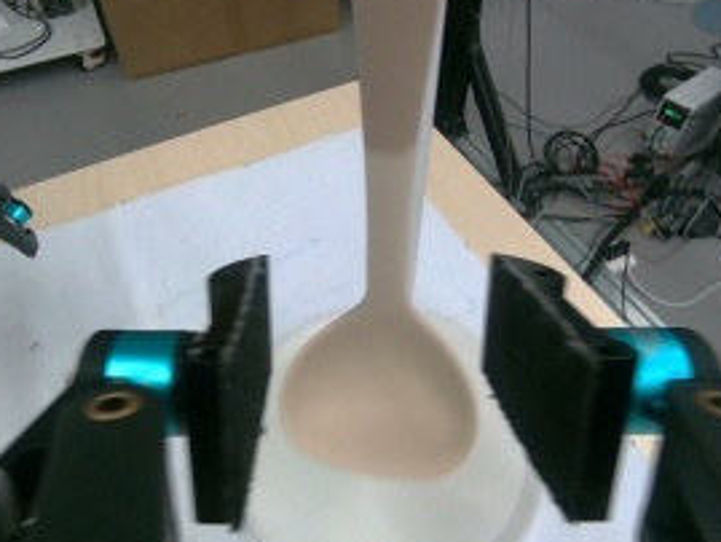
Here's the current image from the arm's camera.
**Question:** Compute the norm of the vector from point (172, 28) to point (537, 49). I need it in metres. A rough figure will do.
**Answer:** 1.2

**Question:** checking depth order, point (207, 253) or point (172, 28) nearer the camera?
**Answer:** point (207, 253)

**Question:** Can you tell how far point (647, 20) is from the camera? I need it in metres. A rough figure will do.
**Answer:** 2.1

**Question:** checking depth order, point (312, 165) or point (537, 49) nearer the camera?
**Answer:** point (312, 165)

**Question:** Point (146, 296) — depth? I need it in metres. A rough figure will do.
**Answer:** 0.5

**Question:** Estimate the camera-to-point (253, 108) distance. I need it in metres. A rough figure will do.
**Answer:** 1.8

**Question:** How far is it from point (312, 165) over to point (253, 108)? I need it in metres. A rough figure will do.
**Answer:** 1.3

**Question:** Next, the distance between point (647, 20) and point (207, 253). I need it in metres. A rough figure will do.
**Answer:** 2.2

